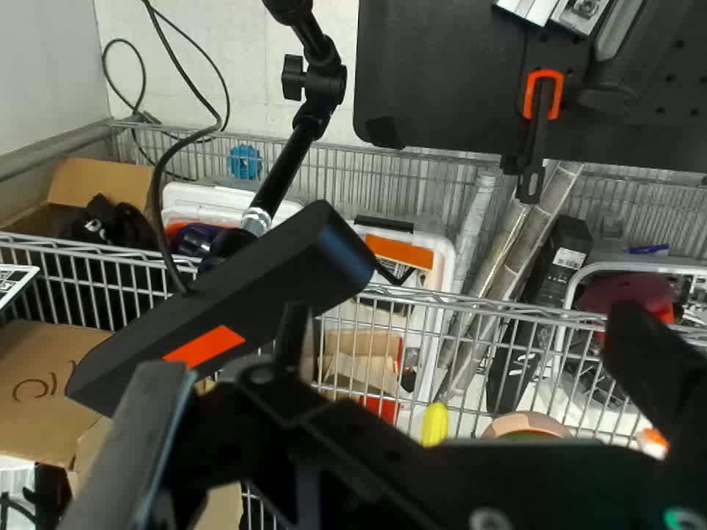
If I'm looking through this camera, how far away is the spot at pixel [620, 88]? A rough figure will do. ~406 millimetres.
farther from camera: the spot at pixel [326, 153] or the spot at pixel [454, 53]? The spot at pixel [326, 153].
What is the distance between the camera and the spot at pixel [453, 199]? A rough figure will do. ~1227 millimetres.
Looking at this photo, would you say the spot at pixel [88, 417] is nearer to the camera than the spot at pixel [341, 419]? No.
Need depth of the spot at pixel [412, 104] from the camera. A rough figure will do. ~481 millimetres.
